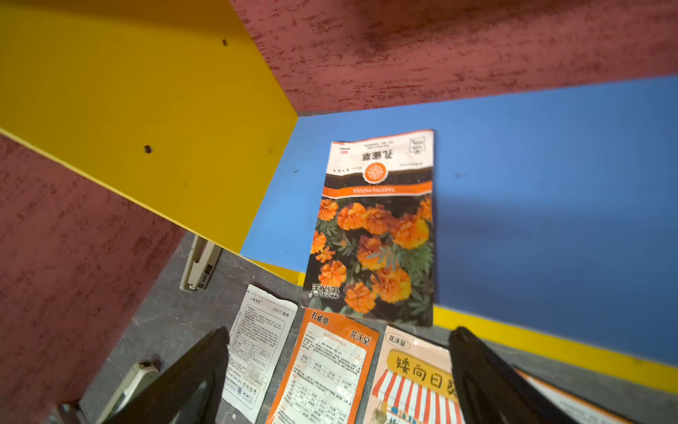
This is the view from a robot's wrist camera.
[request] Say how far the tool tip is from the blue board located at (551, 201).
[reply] Around 187 mm
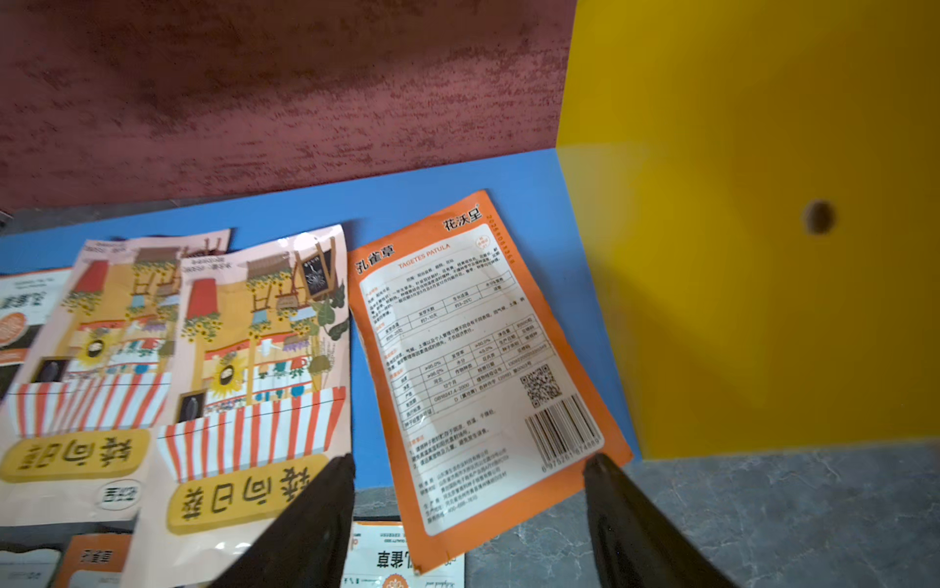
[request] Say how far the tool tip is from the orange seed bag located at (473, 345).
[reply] Around 94 mm
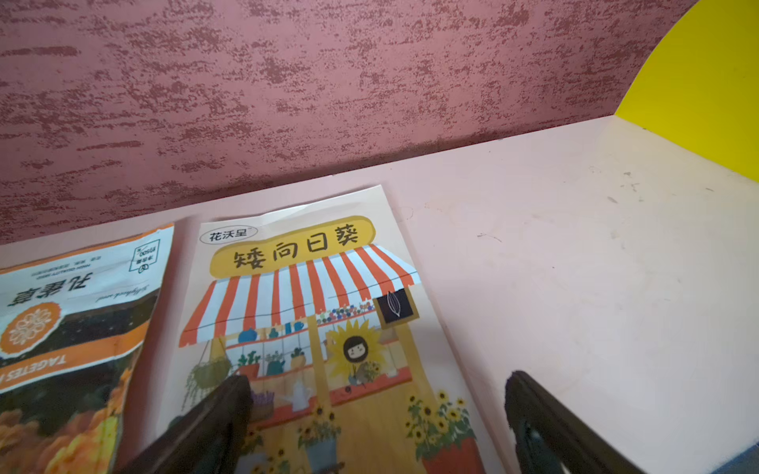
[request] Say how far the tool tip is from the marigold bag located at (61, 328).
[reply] Around 143 mm
